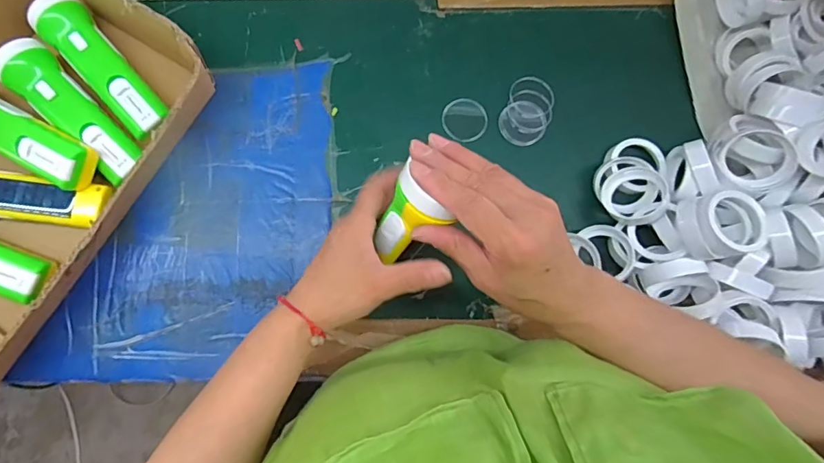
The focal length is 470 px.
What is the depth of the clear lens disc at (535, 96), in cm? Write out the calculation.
Edges: (510, 86), (554, 103)
True size ≈ 4.9 cm
Apparent size = √((554 - 510)² + (103 - 86)²) = 47 px
Depth = focal length × true size / apparent size = 470 × 4.9 / 47 = 49.0 cm
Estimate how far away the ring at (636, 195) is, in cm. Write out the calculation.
Edges: (596, 195), (669, 195)
True size ≈ 6.8 cm
Apparent size = 669 - 596 = 73 px
Depth = focal length × true size / apparent size = 470 × 6.8 / 73 = 43.8 cm
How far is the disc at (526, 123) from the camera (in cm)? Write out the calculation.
Edges: (498, 123), (548, 123)
True size ≈ 5.2 cm
Apparent size = 548 - 498 = 50 px
Depth = focal length × true size / apparent size = 470 × 5.2 / 50 = 48.9 cm
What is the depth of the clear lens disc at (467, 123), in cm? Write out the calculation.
Edges: (441, 120), (488, 120)
True size ≈ 4.9 cm
Apparent size = 488 - 441 = 47 px
Depth = focal length × true size / apparent size = 470 × 4.9 / 47 = 49.0 cm
